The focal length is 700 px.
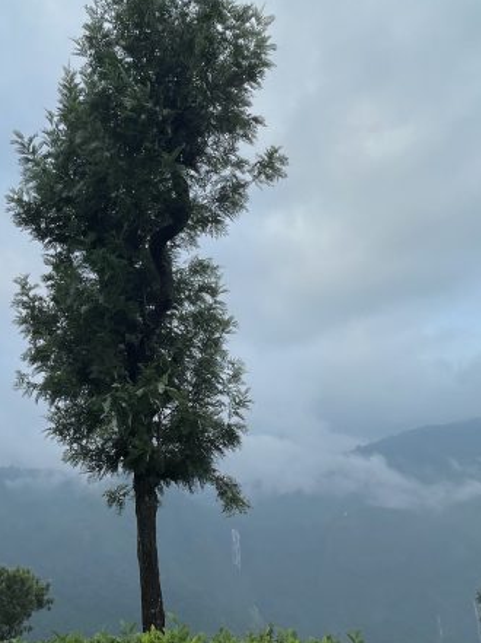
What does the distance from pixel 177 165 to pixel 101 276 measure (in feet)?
7.19

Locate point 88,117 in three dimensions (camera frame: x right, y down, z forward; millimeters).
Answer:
(-2631, -3472, 11632)

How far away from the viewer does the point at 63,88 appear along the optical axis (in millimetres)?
12471

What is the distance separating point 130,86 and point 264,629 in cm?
913

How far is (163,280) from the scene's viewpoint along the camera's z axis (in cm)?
1221

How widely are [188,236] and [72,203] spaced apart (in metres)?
2.35

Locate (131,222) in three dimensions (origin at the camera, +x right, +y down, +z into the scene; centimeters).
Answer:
(-189, -169, 1164)

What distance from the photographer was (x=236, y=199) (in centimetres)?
1317

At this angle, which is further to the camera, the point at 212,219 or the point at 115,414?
the point at 212,219

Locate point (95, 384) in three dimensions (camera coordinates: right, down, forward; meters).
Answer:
(-2.48, 1.02, 11.45)

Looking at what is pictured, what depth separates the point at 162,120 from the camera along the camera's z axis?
11.7 m

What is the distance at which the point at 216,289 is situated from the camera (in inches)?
520

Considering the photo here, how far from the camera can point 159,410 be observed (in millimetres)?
11030

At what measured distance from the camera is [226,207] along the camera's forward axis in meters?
13.2

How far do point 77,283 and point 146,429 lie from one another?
109 inches

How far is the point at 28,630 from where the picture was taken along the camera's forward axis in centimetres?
2999

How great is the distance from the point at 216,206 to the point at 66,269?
3.08 m

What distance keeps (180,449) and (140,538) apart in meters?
1.55

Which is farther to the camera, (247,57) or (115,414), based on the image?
(247,57)

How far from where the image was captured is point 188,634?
4.47 m
